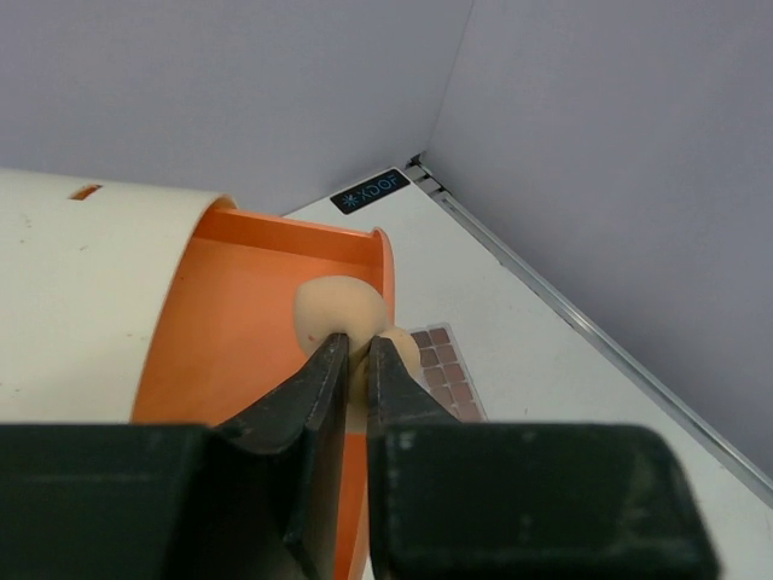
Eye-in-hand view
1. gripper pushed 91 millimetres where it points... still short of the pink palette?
yes
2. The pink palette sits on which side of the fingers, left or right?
I'm going with right.
